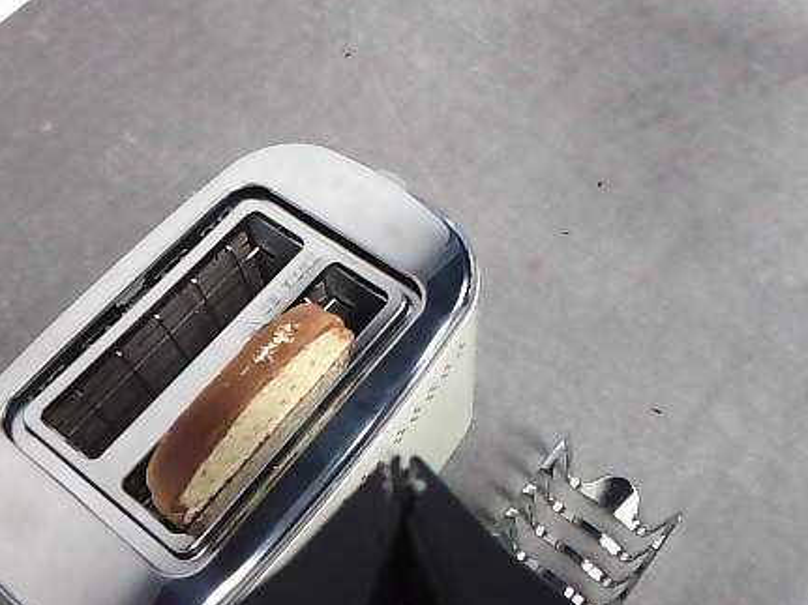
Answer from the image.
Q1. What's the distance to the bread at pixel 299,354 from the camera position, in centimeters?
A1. It's roughly 33cm from the lens.

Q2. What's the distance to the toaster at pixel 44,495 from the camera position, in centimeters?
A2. It's roughly 36cm from the lens.

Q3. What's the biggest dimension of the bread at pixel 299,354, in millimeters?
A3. I'd guess 99mm.

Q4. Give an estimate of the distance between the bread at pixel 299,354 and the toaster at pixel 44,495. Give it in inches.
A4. About 5in.

